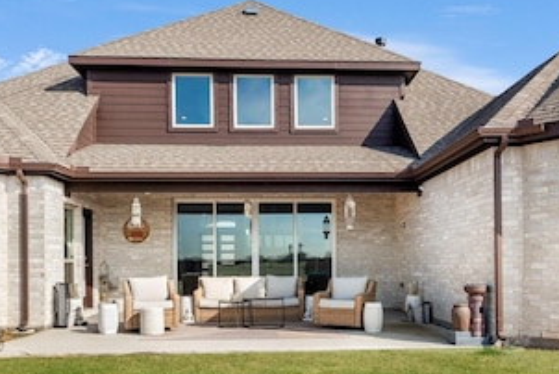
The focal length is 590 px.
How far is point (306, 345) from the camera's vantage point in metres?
8.92

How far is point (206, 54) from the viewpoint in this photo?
1512cm

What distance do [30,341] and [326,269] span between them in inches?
290

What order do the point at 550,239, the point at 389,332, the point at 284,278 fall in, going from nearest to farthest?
the point at 550,239 < the point at 389,332 < the point at 284,278

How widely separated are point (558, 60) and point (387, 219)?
546cm

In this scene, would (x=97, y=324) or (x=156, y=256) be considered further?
(x=156, y=256)

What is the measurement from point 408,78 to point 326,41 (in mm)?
2400

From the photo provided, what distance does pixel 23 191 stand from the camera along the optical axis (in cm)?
1111

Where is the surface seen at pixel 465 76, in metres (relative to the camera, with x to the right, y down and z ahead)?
(5.39, -3.12, 17.35)

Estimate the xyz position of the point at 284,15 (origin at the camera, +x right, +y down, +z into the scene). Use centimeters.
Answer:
(17, -486, 1787)

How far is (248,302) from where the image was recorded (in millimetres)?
11862

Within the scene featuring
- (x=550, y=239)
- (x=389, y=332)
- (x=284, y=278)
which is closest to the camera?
(x=550, y=239)

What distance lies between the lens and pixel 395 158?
14.0m

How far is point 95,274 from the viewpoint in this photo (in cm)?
1438

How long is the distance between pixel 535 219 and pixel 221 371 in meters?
5.12

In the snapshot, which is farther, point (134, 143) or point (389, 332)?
point (134, 143)

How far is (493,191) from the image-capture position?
9.03m

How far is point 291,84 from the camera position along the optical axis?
50.1 feet

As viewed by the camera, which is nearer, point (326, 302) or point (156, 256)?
point (326, 302)

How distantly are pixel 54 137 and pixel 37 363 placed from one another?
7.12 metres

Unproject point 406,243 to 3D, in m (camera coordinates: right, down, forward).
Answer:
(3.13, 1.41, 14.34)

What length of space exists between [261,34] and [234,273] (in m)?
6.50

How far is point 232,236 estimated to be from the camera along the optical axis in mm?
14764
